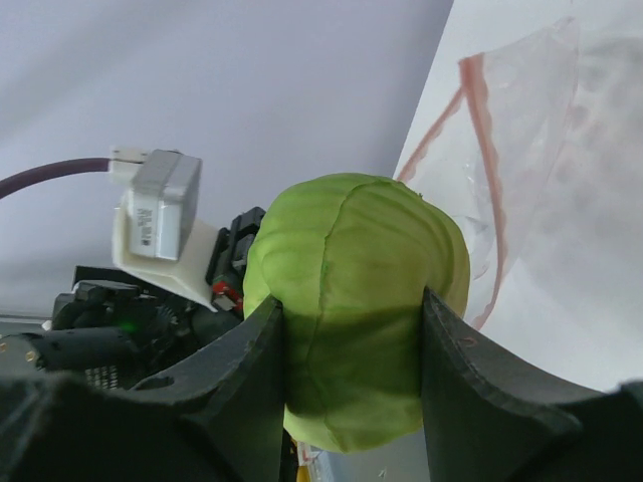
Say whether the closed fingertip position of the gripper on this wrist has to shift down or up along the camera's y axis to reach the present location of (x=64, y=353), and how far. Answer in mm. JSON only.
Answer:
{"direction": "down", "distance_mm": 37}

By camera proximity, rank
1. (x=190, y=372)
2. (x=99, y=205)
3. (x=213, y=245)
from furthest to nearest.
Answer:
(x=99, y=205) > (x=213, y=245) > (x=190, y=372)

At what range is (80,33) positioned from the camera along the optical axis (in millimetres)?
642

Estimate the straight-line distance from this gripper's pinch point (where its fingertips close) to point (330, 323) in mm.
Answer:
31

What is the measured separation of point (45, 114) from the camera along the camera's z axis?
0.697 m

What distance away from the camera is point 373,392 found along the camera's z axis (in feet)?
0.403

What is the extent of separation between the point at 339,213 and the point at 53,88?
0.717 m

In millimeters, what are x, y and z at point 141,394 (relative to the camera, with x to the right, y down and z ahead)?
(-26, 22, 64)

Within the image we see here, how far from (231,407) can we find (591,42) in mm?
465

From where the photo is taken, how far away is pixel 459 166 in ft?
1.778

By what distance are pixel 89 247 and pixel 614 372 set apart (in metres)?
0.835

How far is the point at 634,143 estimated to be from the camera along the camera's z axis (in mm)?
332

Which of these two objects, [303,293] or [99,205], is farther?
[99,205]

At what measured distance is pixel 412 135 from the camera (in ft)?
2.385

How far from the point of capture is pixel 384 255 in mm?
123

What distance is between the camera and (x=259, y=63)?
27.35 inches

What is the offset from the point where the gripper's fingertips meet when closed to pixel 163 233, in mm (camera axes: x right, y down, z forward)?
(-84, -21, 60)

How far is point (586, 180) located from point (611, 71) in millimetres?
97

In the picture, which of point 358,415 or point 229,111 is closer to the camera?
point 358,415

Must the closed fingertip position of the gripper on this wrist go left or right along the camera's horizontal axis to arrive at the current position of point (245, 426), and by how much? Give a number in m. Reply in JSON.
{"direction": "left", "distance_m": 0.024}

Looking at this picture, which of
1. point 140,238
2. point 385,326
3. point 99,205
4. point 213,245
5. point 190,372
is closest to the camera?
point 190,372

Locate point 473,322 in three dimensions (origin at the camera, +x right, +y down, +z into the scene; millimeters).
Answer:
(179, 96, 500)

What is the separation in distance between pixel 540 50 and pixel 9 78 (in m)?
0.719

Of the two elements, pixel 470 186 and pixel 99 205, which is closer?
pixel 470 186

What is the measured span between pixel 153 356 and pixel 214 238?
7.7cm

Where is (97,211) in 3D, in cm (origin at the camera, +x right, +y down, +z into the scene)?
(-39.3, -5.3, 79.3)

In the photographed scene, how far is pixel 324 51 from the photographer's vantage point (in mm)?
699
